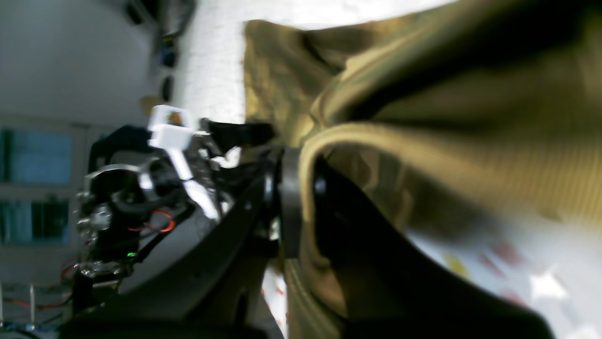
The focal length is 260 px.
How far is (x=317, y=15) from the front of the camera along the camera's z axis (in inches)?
11.21
